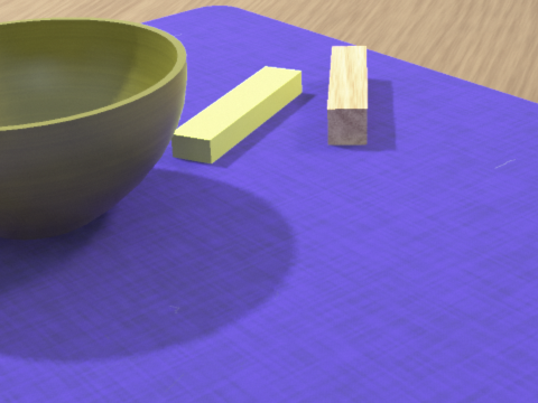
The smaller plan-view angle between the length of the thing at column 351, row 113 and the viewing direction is 6 deg.
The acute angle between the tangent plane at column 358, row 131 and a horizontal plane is 90 deg.
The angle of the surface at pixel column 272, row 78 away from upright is 90 deg.
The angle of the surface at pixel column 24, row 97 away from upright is 29 deg.
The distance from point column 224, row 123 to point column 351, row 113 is 49 millimetres.
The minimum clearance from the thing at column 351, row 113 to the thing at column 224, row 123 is 13 millimetres.
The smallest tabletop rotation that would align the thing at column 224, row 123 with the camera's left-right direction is 63 deg.
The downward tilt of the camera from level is 26 deg.
